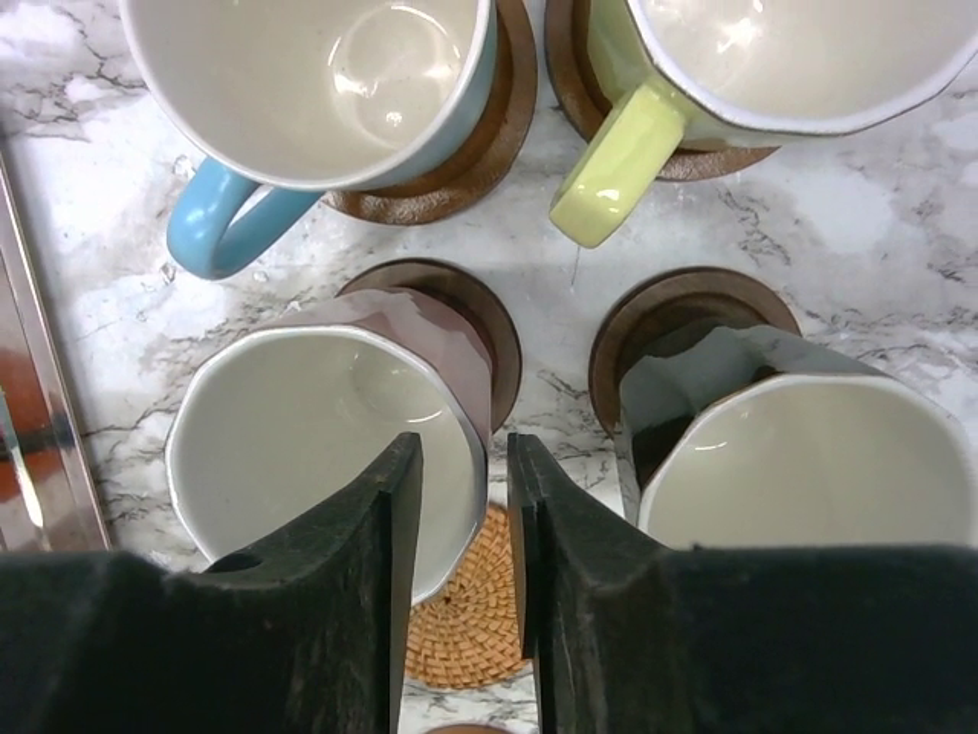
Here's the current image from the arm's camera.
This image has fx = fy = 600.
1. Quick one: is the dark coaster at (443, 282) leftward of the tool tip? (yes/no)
yes
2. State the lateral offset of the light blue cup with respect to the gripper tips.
5.5 cm left
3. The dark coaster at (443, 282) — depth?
24.9 cm
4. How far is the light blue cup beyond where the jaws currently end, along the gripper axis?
12.8 cm
